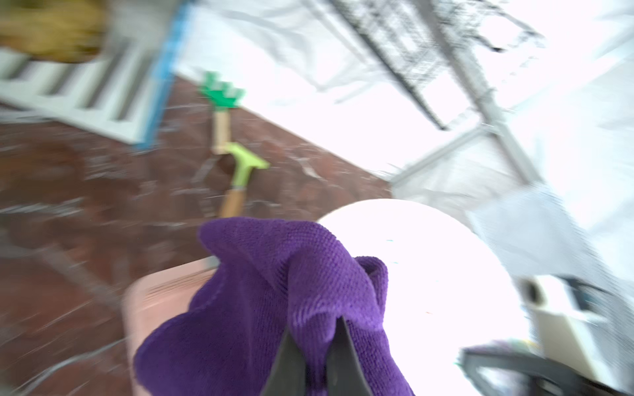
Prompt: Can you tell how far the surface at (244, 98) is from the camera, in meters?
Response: Roughly 0.517 m.

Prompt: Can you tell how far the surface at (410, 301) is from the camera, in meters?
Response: Roughly 0.216 m.

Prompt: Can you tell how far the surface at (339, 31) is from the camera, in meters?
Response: Roughly 0.441 m.

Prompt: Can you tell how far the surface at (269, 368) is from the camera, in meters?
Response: Roughly 0.082 m.

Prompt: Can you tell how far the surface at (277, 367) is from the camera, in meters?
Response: Roughly 0.065 m.

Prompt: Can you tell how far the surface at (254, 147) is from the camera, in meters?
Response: Roughly 0.469 m.

